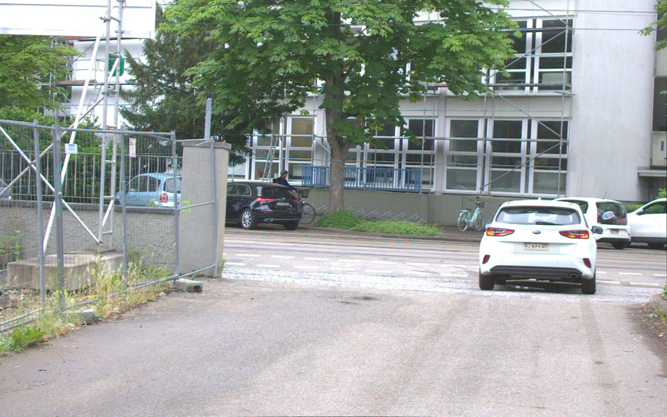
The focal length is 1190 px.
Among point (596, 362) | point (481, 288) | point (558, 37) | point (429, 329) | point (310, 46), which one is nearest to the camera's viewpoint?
point (596, 362)

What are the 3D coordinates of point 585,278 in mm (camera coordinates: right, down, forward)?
(3849, 1110, 18030)

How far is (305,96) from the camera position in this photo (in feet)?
138

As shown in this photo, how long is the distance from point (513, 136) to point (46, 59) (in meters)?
21.0

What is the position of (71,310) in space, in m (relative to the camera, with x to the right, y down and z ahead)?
(-2.54, 1.03, 11.65)

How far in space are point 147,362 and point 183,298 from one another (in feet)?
14.7

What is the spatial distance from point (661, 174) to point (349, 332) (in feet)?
127

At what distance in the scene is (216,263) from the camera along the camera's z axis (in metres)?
17.1

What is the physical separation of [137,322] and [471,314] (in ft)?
13.6

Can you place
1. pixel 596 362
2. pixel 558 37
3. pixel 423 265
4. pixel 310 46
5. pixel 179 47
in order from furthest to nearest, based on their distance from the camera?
pixel 558 37
pixel 179 47
pixel 310 46
pixel 423 265
pixel 596 362

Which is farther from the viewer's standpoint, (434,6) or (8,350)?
(434,6)

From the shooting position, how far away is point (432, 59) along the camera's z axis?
40267mm

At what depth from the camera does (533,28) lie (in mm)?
43529

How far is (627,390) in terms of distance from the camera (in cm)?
906

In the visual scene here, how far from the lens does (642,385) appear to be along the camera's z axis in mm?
9260

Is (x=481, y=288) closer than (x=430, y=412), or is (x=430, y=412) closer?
(x=430, y=412)

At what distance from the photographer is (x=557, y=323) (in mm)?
13372

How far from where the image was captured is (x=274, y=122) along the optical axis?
4294 centimetres

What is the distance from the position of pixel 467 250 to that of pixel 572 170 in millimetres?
16814

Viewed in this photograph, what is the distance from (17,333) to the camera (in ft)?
33.8

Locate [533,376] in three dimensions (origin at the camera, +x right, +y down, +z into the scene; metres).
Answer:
(1.64, 1.39, 9.67)

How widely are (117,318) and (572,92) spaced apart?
1321 inches
